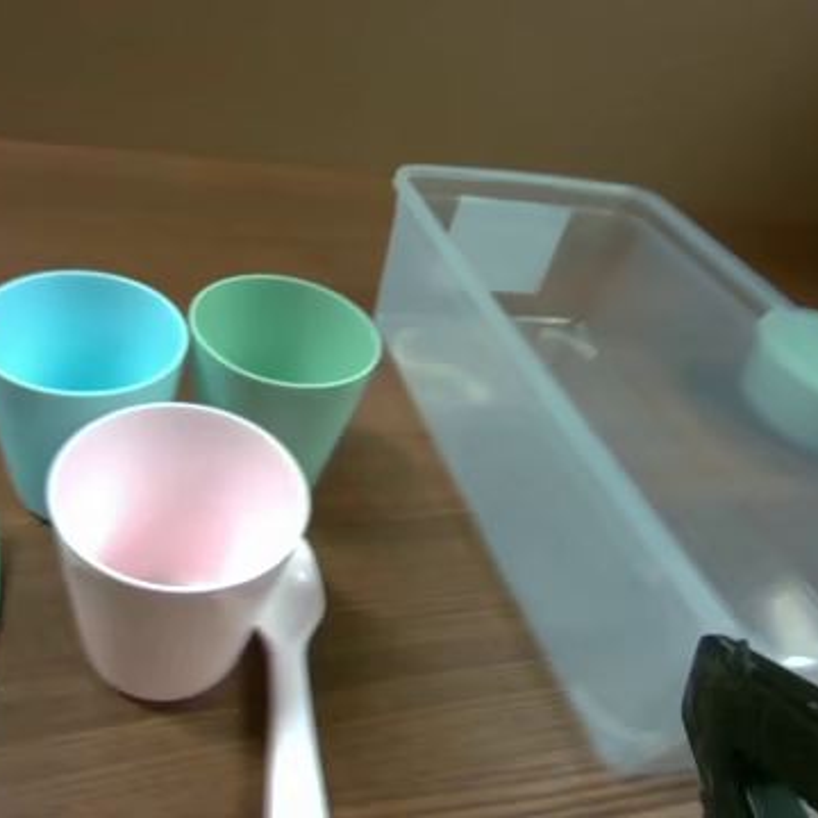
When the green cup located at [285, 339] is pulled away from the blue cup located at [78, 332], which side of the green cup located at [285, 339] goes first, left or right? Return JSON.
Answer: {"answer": "right"}
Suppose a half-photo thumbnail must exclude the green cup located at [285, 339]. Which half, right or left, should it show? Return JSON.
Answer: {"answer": "right"}
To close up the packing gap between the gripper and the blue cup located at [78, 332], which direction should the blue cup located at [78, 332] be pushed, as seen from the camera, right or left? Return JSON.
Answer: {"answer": "right"}
